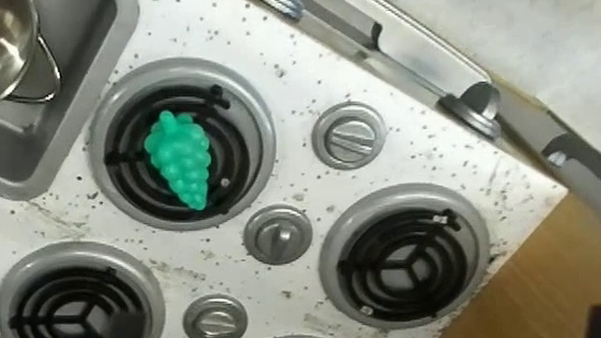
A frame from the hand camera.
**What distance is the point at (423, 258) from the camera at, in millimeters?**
Maybe 635 millimeters.

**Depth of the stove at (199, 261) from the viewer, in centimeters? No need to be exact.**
Depth: 62 centimeters.

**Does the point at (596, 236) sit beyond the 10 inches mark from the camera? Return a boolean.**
true

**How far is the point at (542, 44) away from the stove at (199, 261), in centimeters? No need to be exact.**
Close to 76 centimeters.

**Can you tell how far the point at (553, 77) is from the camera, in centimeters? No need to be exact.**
That's 123 centimeters.

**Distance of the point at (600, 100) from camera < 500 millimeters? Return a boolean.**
false

